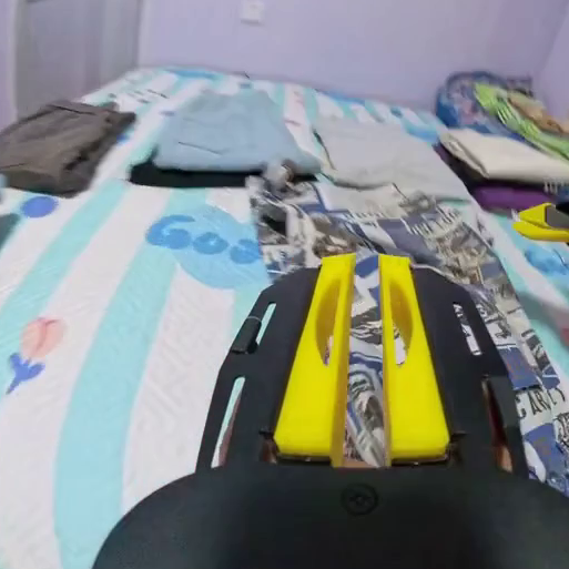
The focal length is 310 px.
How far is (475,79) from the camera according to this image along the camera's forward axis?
4.294ft

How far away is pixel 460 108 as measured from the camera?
126.4cm

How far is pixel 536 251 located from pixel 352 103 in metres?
1.172

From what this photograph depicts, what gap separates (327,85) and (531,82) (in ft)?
4.409

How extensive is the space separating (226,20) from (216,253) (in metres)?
1.519

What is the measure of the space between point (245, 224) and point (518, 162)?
772mm

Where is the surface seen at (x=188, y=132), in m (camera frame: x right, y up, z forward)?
(-0.230, 0.326, 0.643)

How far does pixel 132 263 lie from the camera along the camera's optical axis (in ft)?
1.427

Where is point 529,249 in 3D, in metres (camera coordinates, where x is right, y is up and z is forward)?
(0.597, 0.081, 0.603)

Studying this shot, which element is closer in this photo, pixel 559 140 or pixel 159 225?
pixel 159 225

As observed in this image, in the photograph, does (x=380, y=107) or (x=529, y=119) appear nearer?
(x=529, y=119)

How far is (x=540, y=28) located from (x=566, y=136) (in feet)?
3.500

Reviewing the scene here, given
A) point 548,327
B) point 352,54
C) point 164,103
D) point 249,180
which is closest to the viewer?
point 548,327

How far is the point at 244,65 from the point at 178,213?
135.7 centimetres

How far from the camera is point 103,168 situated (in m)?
0.617

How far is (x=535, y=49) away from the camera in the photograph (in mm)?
1156

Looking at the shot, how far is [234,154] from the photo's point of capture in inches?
23.80

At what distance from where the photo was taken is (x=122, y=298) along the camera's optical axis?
15.27 inches

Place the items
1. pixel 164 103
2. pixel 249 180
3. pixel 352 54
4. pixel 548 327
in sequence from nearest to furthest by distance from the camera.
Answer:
pixel 548 327
pixel 249 180
pixel 164 103
pixel 352 54

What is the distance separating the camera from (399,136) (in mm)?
811

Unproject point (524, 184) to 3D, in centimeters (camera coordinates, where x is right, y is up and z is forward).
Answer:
(69.6, 29.6, 70.4)

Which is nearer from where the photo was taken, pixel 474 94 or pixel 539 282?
pixel 539 282

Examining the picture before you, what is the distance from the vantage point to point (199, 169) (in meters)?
0.594
